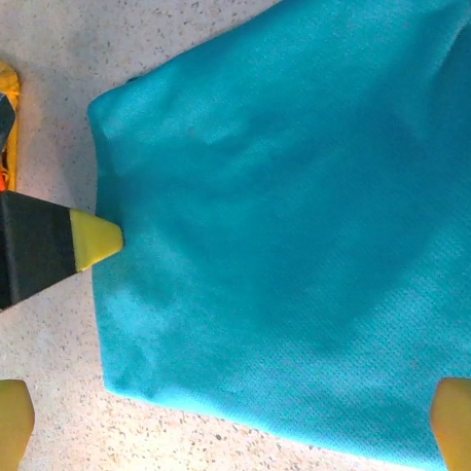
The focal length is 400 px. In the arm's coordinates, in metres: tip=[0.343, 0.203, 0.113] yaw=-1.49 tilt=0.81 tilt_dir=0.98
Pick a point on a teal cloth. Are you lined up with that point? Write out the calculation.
Teal cloth: at (316, 182)
Spot straight below the gripper: (370, 336)
Error right in the picture ~ -0.022 m
Error up in the picture ~ 0.064 m
Picture right, in the arm's axes = (cos(yaw), sin(yaw)) = (cos(-1.49), sin(-1.49)) = (0.081, -0.997)
Picture up, in the arm's axes = (-sin(yaw), cos(yaw)) = (0.997, 0.081)
Move = error right * picture right + error up * picture up = -0.022 * (0.081, -0.997) + 0.064 * (0.997, 0.081) = (0.062, 0.027) m
New position = tip + move = (0.343, 0.203) + (0.062, 0.027) = (0.405, 0.230) m
Length of the move = sqrt(0.062**2 + 0.027**2) = 0.068 m
Lined up (within 0.02 m)? 0.068 >= 0.02, so no
